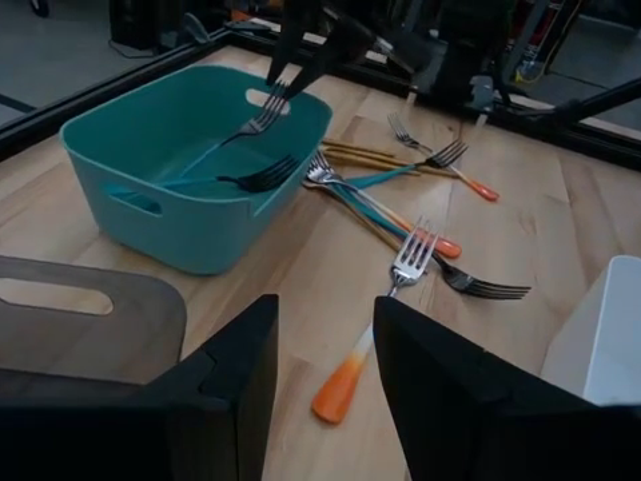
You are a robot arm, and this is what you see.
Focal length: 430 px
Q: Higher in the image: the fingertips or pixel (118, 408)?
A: the fingertips
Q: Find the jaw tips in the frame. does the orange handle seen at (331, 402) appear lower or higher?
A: lower
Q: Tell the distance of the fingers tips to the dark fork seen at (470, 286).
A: 281 mm
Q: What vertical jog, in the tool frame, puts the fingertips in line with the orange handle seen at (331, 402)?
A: down: 122 mm
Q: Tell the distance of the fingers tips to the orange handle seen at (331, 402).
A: 168 mm
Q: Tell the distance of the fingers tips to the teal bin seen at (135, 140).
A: 309 mm
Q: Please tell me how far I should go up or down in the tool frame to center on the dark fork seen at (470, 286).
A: down: 98 mm
